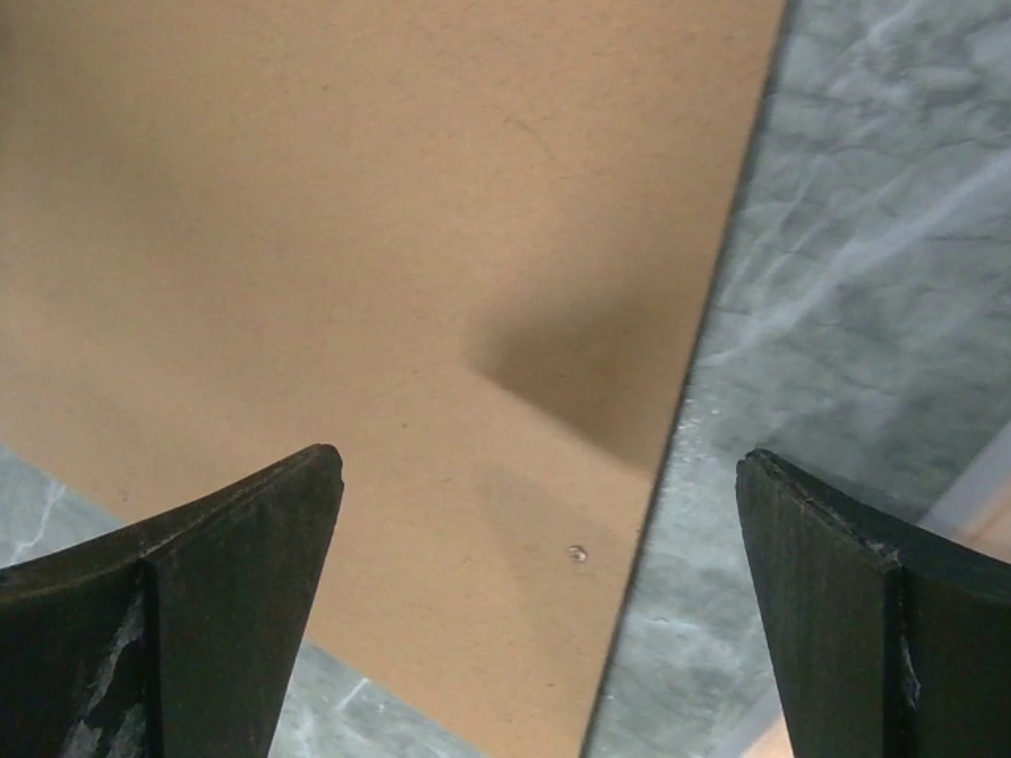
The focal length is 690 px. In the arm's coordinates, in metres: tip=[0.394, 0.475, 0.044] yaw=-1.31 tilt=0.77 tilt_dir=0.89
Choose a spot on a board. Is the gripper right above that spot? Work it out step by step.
Board: pixel (324, 269)
Spot straight below the gripper: (594, 427)
Offset right in the picture ≈ -0.086 m
Offset up in the picture ≈ 0.035 m
Picture right, in the arm's axes = (cos(yaw), sin(yaw)) = (cos(-1.31), sin(-1.31)) = (0.258, -0.966)
Picture up, in the arm's axes = (-sin(yaw), cos(yaw)) = (0.966, 0.258)
Move = offset right × picture right + offset up × picture up = -0.086 × (0.258, -0.966) + 0.035 × (0.966, 0.258) = (0.012, 0.092) m
New position = tip + move = (0.394, 0.475) + (0.012, 0.092) = (0.406, 0.567) m
Length of the move = √(0.012² + 0.092²) = 0.093 m
Lined up (within 0.02 m)? 0.093 ≥ 0.02, so no
